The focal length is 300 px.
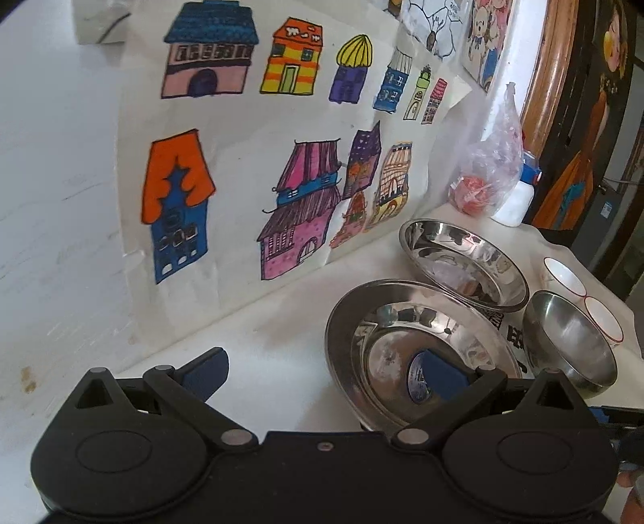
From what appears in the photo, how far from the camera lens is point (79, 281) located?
11.0 cm

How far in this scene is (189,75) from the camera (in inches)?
3.96

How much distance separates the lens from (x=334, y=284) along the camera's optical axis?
27.1cm

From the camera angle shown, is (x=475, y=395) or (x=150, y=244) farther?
(x=150, y=244)

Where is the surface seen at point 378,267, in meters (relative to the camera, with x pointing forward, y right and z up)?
(0.308, 0.056, 0.011)

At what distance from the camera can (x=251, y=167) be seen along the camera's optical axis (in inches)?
6.42

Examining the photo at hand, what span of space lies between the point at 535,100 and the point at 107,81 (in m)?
0.742

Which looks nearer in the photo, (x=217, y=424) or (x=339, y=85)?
(x=217, y=424)

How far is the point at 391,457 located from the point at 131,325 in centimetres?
15.9

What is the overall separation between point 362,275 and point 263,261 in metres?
0.108

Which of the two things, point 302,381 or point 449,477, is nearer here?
point 449,477

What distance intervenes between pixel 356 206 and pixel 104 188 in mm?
221

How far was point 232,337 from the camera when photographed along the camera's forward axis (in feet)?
0.654

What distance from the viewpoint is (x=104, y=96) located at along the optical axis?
0.255 feet

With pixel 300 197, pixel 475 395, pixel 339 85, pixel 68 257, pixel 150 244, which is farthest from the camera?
pixel 300 197

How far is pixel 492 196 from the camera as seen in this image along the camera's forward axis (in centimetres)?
47.2

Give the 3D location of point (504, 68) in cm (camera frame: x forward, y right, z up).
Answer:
(46.4, 40.7, 47.3)

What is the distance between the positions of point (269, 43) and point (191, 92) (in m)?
0.049

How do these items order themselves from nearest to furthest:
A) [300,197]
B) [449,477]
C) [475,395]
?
[449,477]
[475,395]
[300,197]

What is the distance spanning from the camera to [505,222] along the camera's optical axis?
0.521 m

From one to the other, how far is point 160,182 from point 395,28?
8.16 inches

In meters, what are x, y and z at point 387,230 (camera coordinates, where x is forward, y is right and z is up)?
(0.357, 0.075, 0.057)

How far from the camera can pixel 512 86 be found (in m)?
0.393
